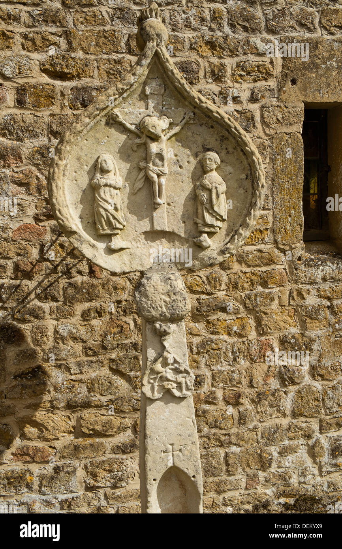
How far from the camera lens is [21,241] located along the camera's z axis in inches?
144

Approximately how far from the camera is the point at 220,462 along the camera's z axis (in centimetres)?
396

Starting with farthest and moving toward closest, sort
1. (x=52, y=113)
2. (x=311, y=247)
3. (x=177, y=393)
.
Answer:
(x=311, y=247), (x=52, y=113), (x=177, y=393)

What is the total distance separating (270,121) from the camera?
4.03m

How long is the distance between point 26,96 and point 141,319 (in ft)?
6.43

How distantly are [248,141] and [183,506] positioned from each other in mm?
1919

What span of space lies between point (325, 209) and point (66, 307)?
7.68 feet

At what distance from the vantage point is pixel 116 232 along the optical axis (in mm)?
2668

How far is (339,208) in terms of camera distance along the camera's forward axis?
4305 mm

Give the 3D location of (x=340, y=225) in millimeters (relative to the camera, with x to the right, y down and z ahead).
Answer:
(1398, -403, 4297)

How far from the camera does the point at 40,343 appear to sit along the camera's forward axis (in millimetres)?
3701

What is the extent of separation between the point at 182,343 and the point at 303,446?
199cm

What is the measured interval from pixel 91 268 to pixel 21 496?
5.54ft

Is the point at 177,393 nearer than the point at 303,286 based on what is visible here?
Yes

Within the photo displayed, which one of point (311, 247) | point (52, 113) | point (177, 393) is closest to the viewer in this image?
point (177, 393)

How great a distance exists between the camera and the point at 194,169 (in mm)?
2781

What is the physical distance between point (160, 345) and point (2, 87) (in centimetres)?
223

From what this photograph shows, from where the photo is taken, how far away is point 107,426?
3787 mm

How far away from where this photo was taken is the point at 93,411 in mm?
3773

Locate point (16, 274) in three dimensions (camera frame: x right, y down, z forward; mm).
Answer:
(-1084, 1, 3656)

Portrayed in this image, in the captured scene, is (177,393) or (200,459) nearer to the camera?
(177,393)

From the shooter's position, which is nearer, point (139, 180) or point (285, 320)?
point (139, 180)

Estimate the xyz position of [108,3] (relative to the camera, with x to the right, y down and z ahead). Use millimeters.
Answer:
(-447, -1948, 3736)
